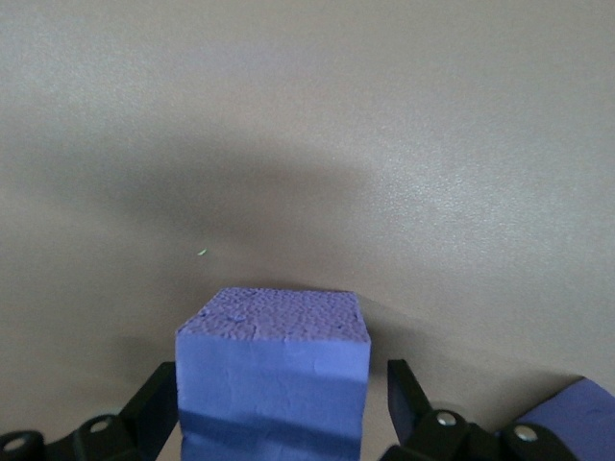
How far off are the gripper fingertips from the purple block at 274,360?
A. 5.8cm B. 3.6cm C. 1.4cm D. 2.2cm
A
